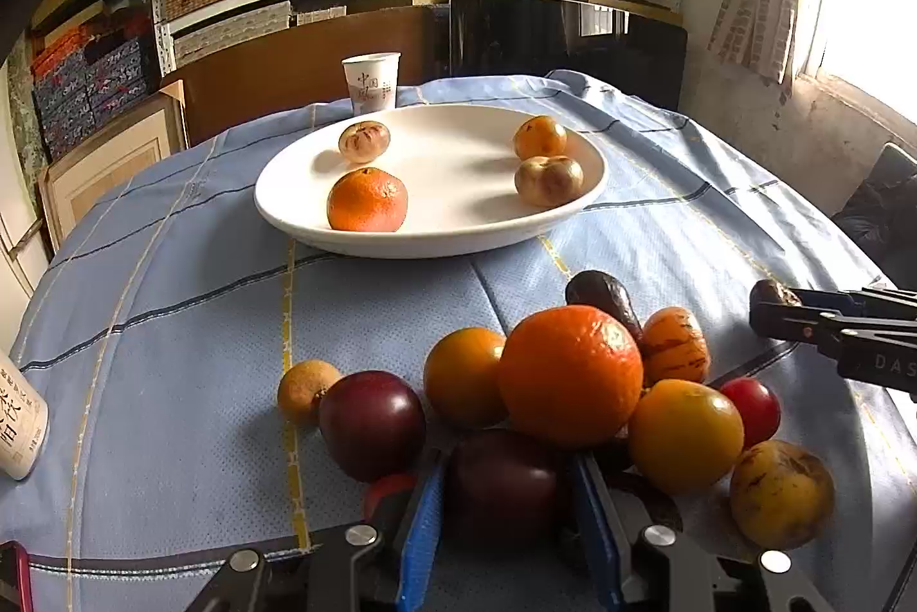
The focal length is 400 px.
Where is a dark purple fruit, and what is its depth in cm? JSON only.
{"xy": [504, 484], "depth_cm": 10.9}
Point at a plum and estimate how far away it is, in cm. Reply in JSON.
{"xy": [372, 423], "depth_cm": 12.3}
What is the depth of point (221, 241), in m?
0.23
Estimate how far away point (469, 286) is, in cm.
20.9
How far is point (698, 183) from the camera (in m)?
0.31
